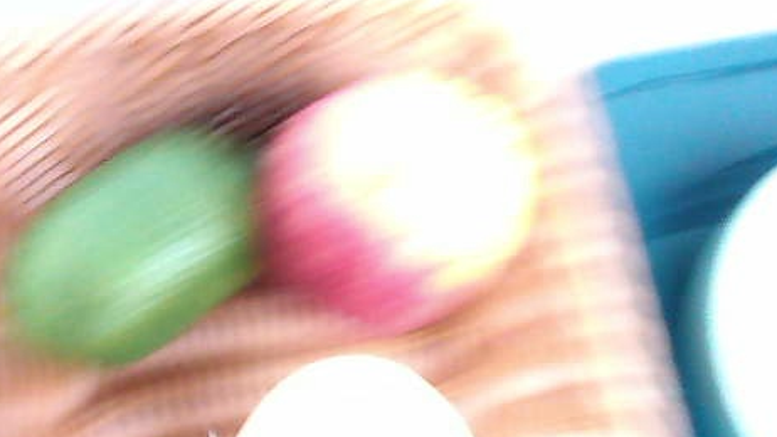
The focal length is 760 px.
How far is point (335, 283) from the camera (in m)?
0.211
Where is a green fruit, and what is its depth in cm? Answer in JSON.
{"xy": [145, 244], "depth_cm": 21.5}
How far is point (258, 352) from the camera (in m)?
0.264
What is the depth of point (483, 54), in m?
0.244
